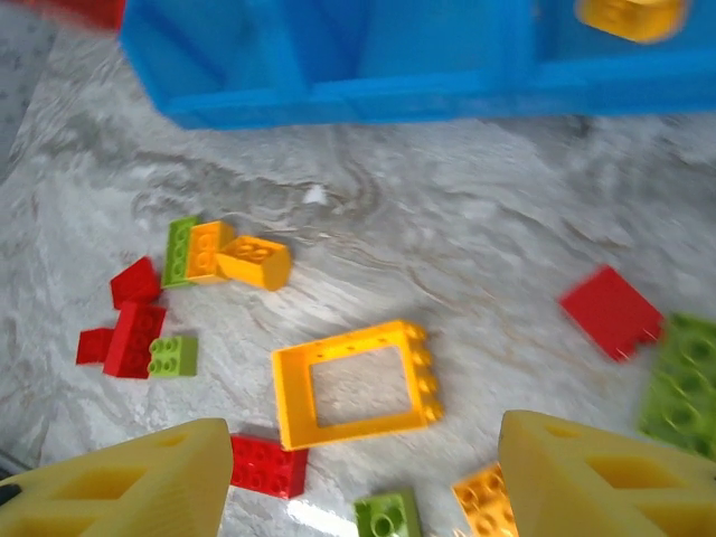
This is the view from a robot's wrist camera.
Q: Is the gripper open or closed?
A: It is open.
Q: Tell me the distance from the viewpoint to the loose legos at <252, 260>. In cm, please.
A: Roughly 32.8cm from the viewpoint.
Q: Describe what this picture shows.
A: A gripper with two yellow fingers is above a grey marbled surface scattered with red, green and yellow-orange toy building bricks, with a blue divided container at the top.
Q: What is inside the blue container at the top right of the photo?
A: A yellow-orange block is in the blue container.
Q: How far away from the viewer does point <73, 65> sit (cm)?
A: Estimated at 59.2cm.
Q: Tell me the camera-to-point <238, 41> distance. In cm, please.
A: That's 44.1cm.
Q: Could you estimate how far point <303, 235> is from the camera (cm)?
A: The depth is 35.2cm.
